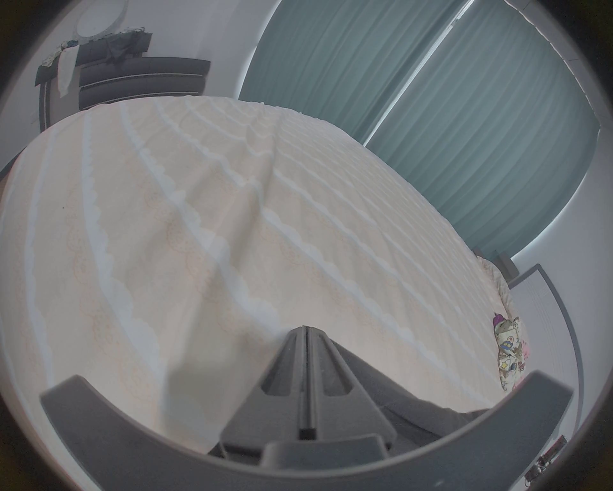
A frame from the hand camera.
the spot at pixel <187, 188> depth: 0.138 m
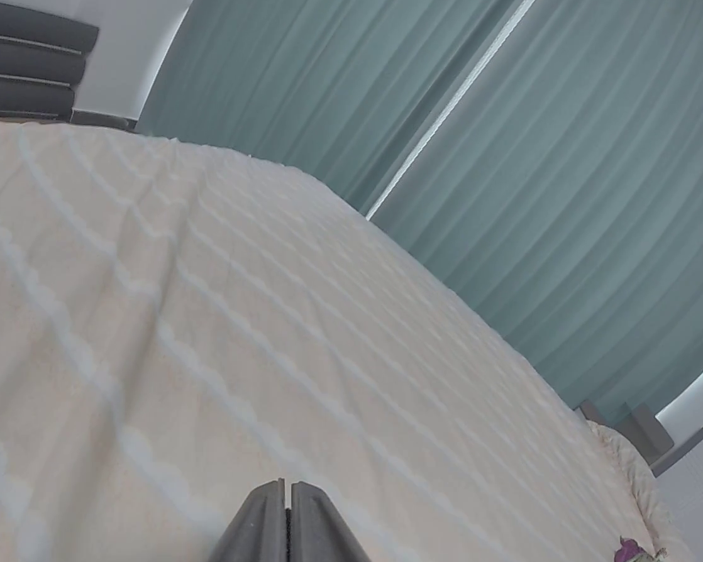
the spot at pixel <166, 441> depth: 0.154 m
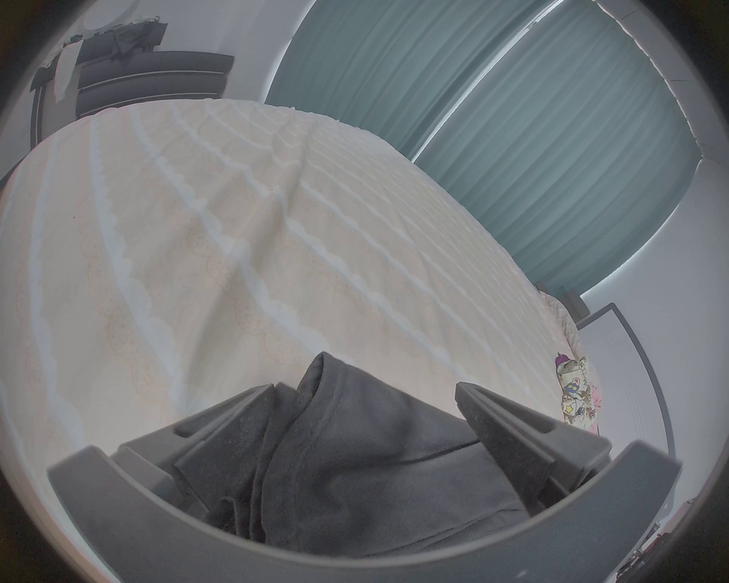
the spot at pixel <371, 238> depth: 0.251 m
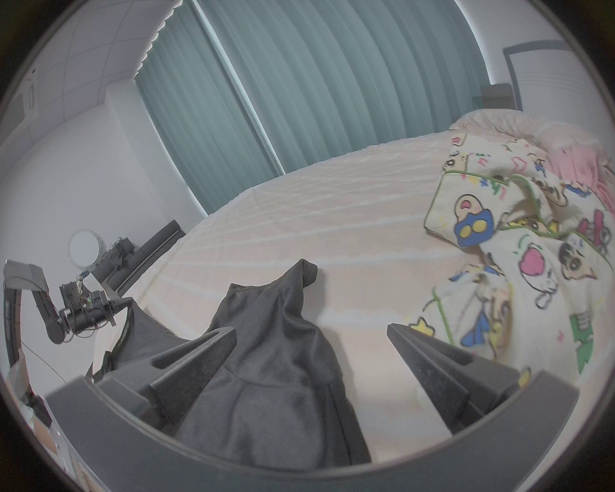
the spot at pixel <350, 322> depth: 0.138 m
